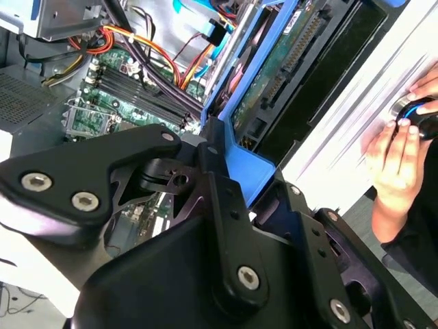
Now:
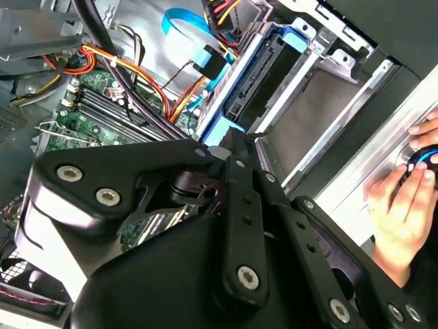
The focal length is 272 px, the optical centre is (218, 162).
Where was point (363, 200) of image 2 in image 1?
[361, 155]
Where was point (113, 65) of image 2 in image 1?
[131, 41]
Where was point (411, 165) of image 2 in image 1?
[400, 120]
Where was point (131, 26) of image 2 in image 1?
[142, 7]
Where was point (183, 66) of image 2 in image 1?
[189, 41]
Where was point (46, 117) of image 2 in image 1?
[72, 95]
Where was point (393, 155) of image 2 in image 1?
[384, 112]
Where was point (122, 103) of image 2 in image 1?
[137, 77]
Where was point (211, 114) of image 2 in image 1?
[216, 76]
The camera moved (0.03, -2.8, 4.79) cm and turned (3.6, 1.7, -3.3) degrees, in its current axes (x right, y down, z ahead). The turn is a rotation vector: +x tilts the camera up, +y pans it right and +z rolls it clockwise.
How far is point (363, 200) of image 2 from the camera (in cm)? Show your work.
Same point in image 1: (361, 155)
Lens distortion: small
Without the rotation = (361, 155) rotated by (-3.6, -1.7, 3.3) degrees = (351, 180)
Disparity in y = 180 - 200 = -20 px
Pixels from centre = 180 - 162 = 18 px
Depth = (focal length × move down - pixels from centre × move ahead) / disparity = (272 × (-2.8) - 18 × 4.79) / (-20) = (-761.6 - 86.22) / (-20) = -847.82 / (-20) = 42.4 cm
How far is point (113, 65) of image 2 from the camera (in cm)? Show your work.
Same point in image 1: (131, 41)
Lens distortion: small
Without the rotation = (131, 41) rotated by (-3.6, -1.7, 3.3) degrees = (131, 55)
Disparity in x = 131 - 113 = 18 px
Pixels from centre = 131 - 218 = -87 px
Depth = (focal length × move right - pixels from centre × move ahead) / disparity = (272 × 0.03 - (-87) × 4.79) / 18 = (8.16 - (-416.73)) / 18 = 424.89 / 18 = 23.6 cm
